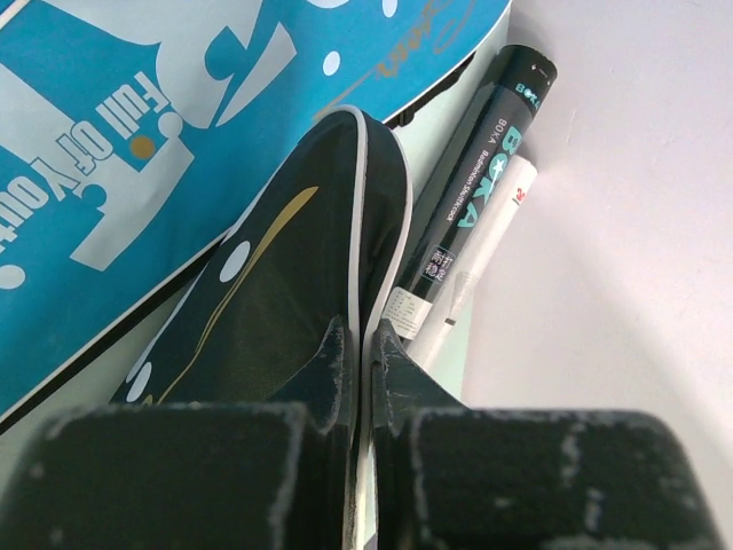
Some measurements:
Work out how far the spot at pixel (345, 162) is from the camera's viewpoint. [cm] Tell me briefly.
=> Somewhere near 17.5 centimetres.
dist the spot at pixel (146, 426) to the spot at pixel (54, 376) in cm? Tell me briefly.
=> That's roughly 28.3 centimetres.
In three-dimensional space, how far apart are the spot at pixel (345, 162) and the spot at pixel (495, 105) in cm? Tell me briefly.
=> Straight line: 33.0 centimetres.
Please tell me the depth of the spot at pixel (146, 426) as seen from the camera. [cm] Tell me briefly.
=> Depth: 3.4 centimetres.
